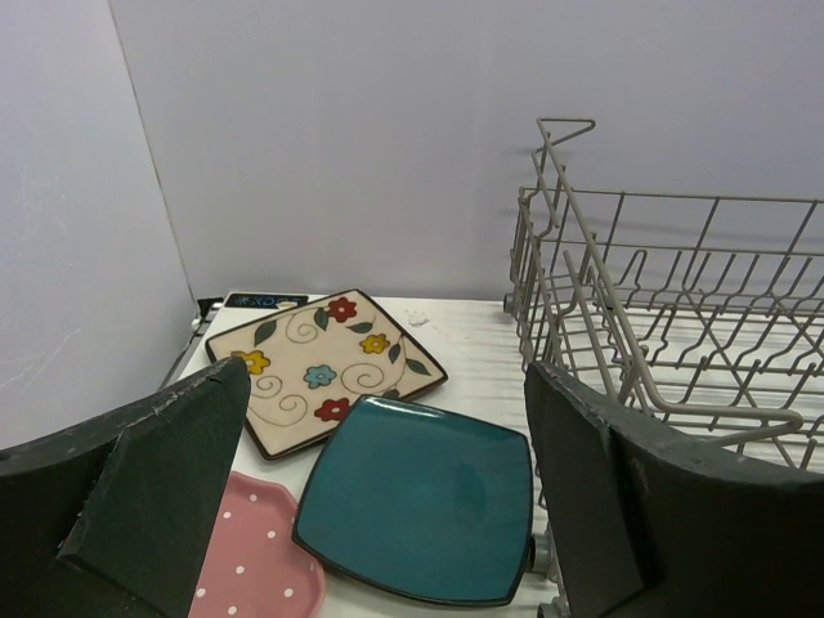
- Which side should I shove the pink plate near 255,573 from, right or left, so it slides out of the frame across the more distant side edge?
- left
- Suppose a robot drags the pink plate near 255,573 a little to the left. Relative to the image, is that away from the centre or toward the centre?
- away from the centre
